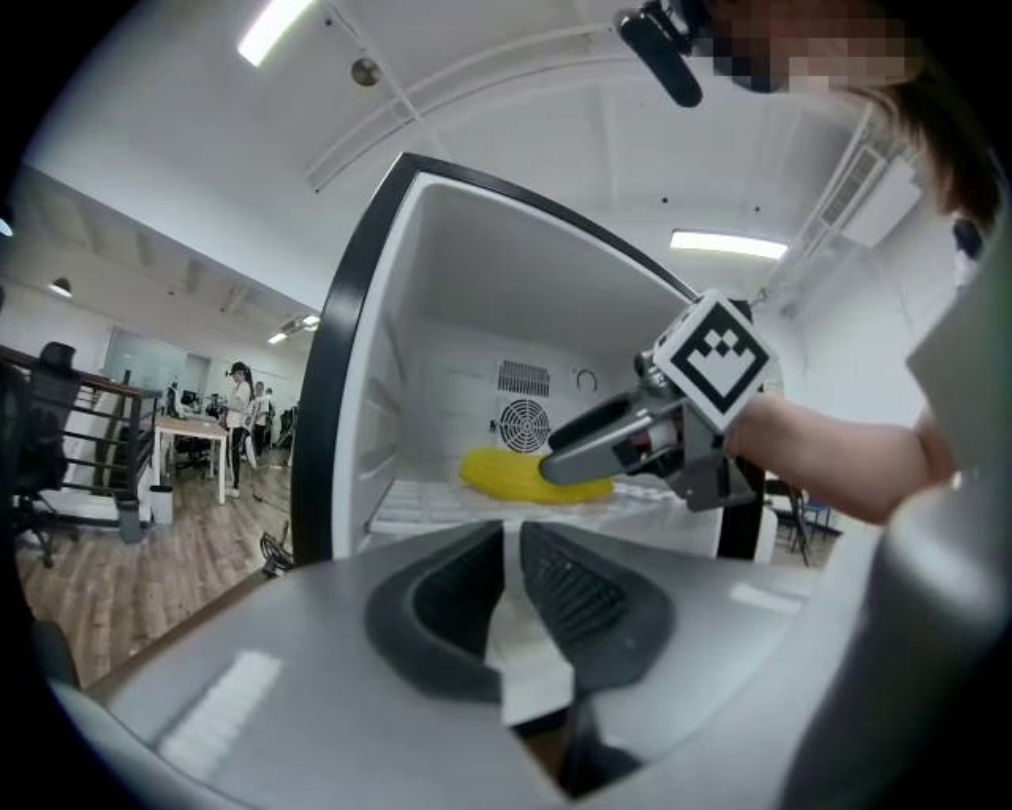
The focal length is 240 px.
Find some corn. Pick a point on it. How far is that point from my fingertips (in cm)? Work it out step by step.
Where the fingertips would meet: pixel (525, 511), depth ≈ 11.0 cm
Corn: pixel (516, 476), depth ≈ 22.8 cm
Ahead = object depth - fingertip depth = 22.8 - 11.0 = 11.8 cm
Right of the fingertips ≈ -0.1 cm
Down from the fingertips ≈ 2.0 cm
Straight-line distance = sqrt(ahead^2 + right^2 + down^2) = sqrt(11.8^2 + (-0.1)^2 + 2.0^2) = 12.0 cm
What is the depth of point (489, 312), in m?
0.306
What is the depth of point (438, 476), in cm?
31.0
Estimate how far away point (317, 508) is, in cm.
9.3
